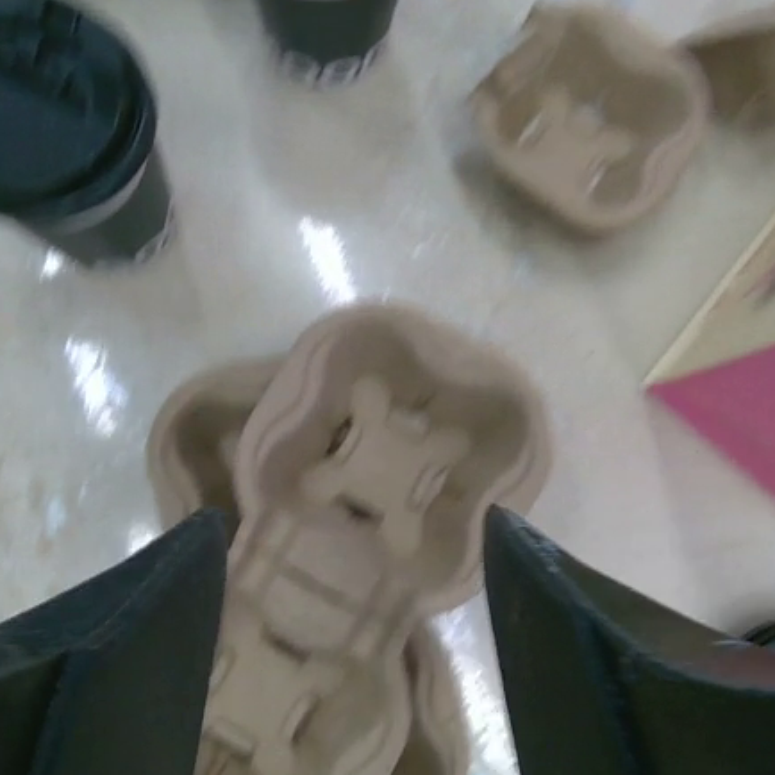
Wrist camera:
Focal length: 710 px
> Could you tell me the width of the brown pulp cup carrier at pixel (590, 115)? Roughly is fine.
around 4 inches
> Work out which of the brown pulp cup carrier at pixel (590, 115) and the round black lid at pixel (31, 100) is closer to the camera.
the round black lid
